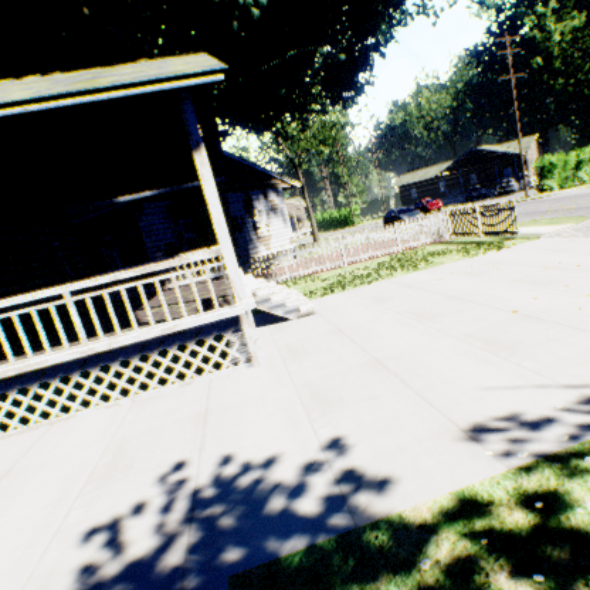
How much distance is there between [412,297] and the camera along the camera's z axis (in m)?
10.2

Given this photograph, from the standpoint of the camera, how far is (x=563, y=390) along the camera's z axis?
418 cm

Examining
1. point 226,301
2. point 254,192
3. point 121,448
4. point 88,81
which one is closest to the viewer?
point 121,448

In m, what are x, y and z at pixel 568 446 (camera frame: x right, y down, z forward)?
(2.17, 1.20, 3.33)

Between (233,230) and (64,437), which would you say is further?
(233,230)

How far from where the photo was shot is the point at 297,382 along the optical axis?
653 cm

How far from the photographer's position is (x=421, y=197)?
71.8m

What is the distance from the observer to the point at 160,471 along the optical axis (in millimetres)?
4900

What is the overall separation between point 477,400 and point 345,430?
55.5 inches

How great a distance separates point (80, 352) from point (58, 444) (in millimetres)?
1411

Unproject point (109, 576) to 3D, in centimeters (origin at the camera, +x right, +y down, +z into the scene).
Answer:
(-135, 209, 342)

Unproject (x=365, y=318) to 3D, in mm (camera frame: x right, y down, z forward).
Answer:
(1478, 498, 9299)

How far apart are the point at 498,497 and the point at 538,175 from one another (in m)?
39.8

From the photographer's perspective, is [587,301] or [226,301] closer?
[587,301]

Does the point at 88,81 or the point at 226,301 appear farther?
the point at 226,301

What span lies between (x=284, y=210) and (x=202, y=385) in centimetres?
2141

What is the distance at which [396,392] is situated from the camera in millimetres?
5249

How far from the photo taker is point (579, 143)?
6734 cm

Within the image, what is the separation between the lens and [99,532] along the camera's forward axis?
406 centimetres

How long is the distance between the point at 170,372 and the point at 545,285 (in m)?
7.37

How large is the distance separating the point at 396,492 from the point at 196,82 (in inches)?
238

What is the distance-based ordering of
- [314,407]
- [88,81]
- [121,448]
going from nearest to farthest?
1. [314,407]
2. [121,448]
3. [88,81]

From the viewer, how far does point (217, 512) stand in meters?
3.83
